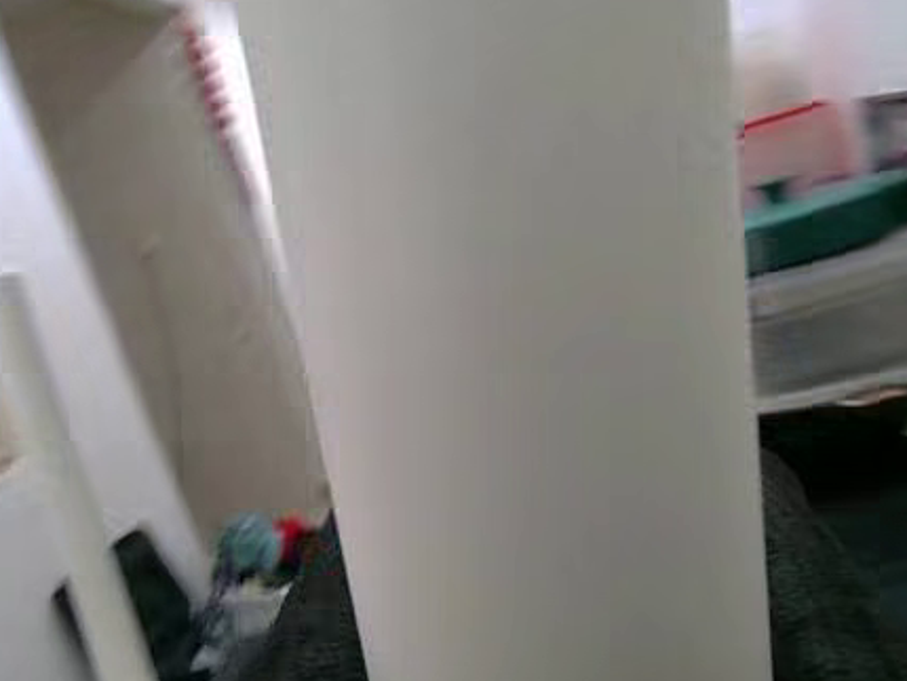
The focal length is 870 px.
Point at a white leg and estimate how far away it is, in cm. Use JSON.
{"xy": [528, 454], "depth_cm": 6.2}
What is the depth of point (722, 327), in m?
0.07
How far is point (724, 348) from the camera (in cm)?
6.9
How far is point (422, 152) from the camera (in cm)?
6.3
